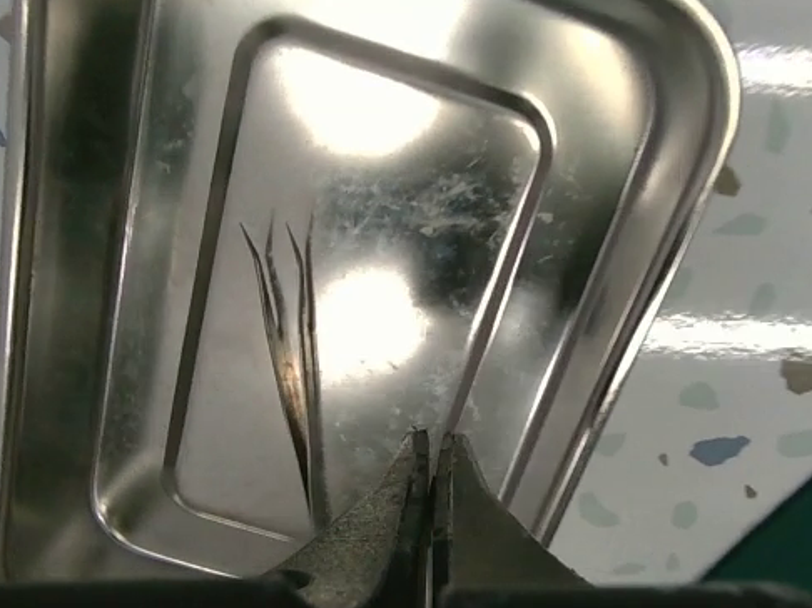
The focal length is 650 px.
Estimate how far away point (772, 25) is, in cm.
17.5
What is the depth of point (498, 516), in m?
0.095
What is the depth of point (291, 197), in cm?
19.6
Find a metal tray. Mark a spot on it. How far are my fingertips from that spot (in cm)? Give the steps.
Where the fingertips would meet: at (440, 440), depth ≈ 14.8 cm
Metal tray: at (471, 122), depth ≈ 18.7 cm
Ahead = object depth - fingertip depth = 18.7 - 14.8 = 3.9 cm
Right of the fingertips ≈ 0.7 cm
Down from the fingertips ≈ -8.5 cm
Straight-line distance = √(ahead² + right² + down²) = √(3.9² + 0.7² + (-8.5)²) = 9.4 cm
